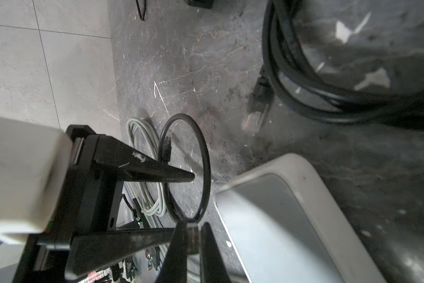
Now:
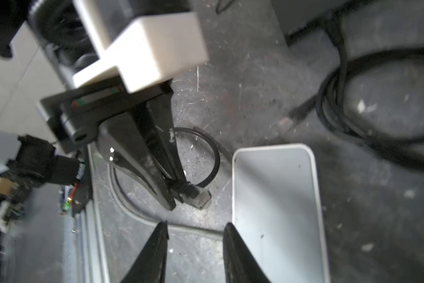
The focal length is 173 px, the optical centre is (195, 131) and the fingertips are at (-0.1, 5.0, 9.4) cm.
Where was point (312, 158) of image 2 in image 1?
[293, 184]
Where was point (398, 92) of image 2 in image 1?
out of view
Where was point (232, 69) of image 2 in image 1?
[180, 75]
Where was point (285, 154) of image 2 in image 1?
[263, 189]
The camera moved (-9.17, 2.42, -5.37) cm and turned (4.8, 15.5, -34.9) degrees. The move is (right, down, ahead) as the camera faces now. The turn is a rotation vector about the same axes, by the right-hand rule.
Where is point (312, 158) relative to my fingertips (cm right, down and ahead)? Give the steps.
Same point in image 1: (293, 184)
Lens distortion: small
Corrected for the turn = (293, 184) rotated by (-4.8, -15.5, 34.9) degrees = (195, 226)
Parallax in x = 195 - 312 = -117 px
Pixels from centre = 195 - 195 = 0 px
Depth = (focal length * move right - pixels from centre * move ahead) / parallax = (173 * (-9.17) - 0 * (-5.37)) / (-117) = (-1586.41 - 0) / (-117) = -1586.41 / (-117) = 13.6 cm
Right of the camera: about 9.3 cm
Down from the camera: about 2.0 cm
Offset = (right, down, depth) - fingertips = (9.3, 2.0, 13.6) - (-0.1, 5.0, 9.4) = (9.4, -3.0, 4.2) cm
Between the fingers? no
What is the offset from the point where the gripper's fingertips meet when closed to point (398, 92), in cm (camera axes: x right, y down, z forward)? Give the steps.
Same point in image 1: out of view, so can't triangulate
Depth by eye: about 14.1 cm
Right of the camera: about 16.6 cm
Down from the camera: about -2.9 cm
Offset = (right, down, depth) - fingertips = (16.6, -2.9, 14.1) - (-0.1, 5.0, 9.4) = (16.7, -7.9, 4.7) cm
Between the fingers? no
